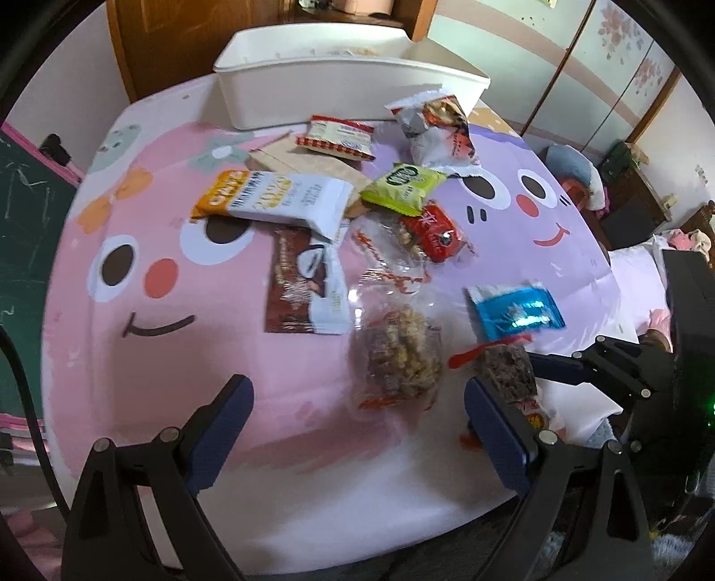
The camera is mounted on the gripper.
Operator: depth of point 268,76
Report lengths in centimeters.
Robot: 18.5 cm.
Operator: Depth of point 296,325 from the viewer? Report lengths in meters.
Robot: 0.168 m.
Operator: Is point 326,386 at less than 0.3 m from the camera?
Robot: Yes.
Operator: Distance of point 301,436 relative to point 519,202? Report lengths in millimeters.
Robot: 304 mm.
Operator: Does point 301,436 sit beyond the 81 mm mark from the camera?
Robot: Yes.
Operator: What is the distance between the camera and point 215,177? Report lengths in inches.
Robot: 8.4 in.
